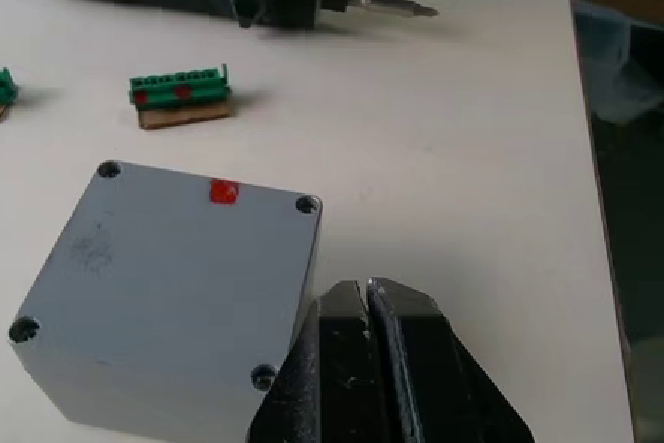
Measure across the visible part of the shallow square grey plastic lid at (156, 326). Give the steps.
Physical span ≈ 8.7 cm
Edge pixels: (136, 433), (187, 174)
Span in the image = √((187 − 136)² + (433 − 174)²) = 264 px
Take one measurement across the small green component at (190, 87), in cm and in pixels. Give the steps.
Physical span ≈ 4.8 cm
Edge pixels: (128, 96), (228, 82)
Span in the image = √((228 − 128)² + (96 − 82)²) = 101 px
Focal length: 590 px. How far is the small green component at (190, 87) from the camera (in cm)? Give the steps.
Distance from the camera = focal length × physical span / span in the image = 590 × 4.8 / 101 = 28.0 cm
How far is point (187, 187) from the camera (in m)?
0.193
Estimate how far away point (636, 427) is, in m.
0.219
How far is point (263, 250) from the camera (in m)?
0.178
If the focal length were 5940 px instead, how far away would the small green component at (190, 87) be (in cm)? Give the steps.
Distance from the camera = focal length × physical span / span in the image = 5940 × 4.8 / 101 = 282.3 cm
